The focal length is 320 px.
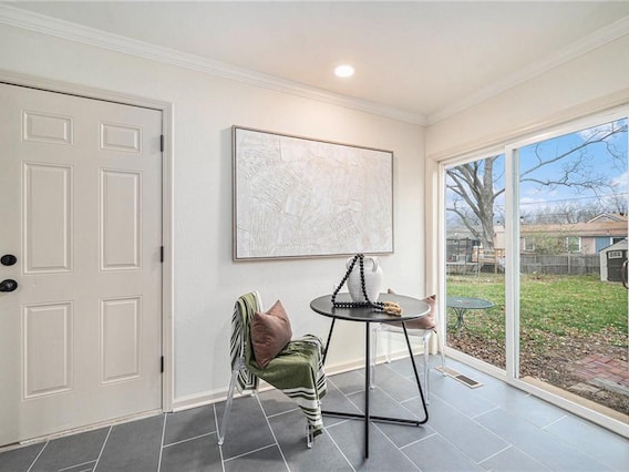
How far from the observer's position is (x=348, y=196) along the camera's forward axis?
284cm

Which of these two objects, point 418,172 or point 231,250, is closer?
point 231,250

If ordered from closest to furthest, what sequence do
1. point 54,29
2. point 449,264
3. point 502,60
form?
point 54,29, point 502,60, point 449,264

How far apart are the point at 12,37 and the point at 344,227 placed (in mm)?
2444

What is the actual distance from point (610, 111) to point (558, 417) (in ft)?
6.49

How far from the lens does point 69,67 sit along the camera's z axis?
195 cm

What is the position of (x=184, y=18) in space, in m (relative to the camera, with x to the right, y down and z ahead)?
(-0.75, -1.26, 1.88)

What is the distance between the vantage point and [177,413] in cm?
216

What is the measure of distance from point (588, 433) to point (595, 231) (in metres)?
1.25

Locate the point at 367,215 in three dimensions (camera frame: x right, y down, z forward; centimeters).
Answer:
(49, -19, 294)

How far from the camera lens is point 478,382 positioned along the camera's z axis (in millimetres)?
2568

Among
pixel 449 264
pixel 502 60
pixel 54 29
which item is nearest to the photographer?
pixel 54 29

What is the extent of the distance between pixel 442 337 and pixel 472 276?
671 mm

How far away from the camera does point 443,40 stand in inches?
80.1

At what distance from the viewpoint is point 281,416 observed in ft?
6.99

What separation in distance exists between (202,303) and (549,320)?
2.56 meters

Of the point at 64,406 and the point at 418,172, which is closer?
the point at 64,406

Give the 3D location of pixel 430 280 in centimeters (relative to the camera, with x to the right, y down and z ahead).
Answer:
(117, 45, 322)

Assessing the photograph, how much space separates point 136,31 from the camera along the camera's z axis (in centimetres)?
199

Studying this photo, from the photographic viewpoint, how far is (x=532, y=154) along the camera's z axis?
8.08 feet

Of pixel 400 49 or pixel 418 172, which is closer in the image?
pixel 400 49

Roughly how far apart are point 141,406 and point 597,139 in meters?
3.48

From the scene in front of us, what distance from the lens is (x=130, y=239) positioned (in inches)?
82.8
